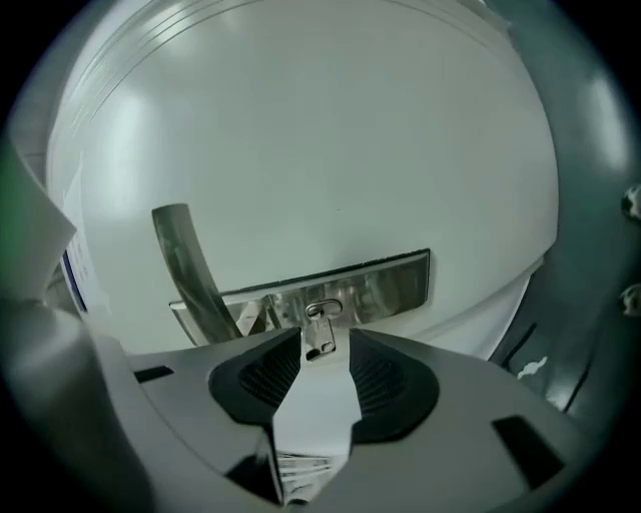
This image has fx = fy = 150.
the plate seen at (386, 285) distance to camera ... 14.0 centimetres
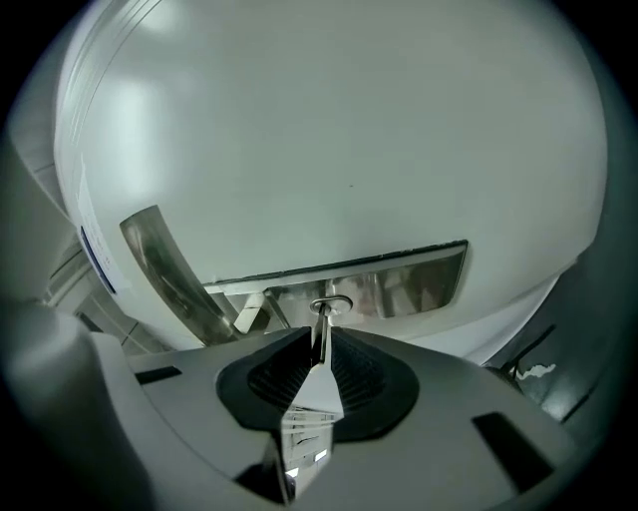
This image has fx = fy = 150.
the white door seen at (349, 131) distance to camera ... 6.8 centimetres
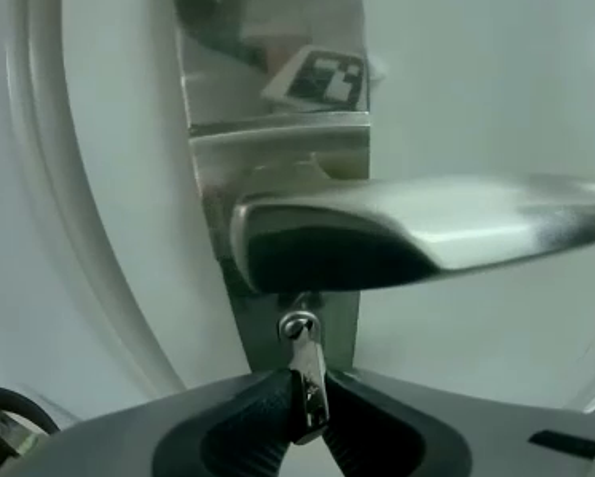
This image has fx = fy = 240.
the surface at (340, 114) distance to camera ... 7.8 centimetres
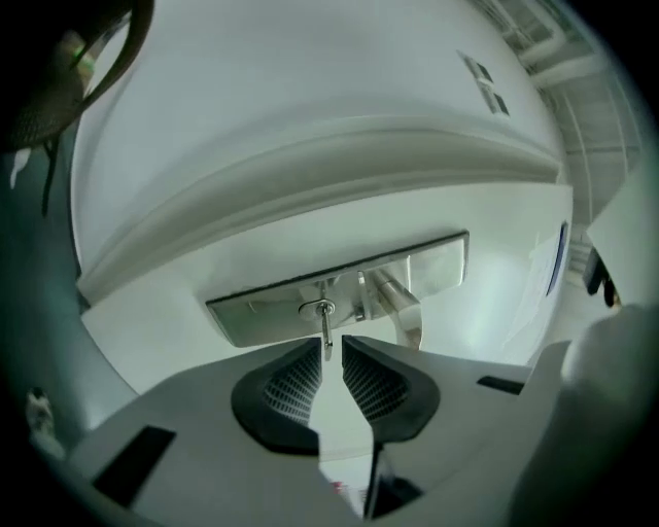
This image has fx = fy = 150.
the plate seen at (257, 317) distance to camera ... 15.2 centimetres
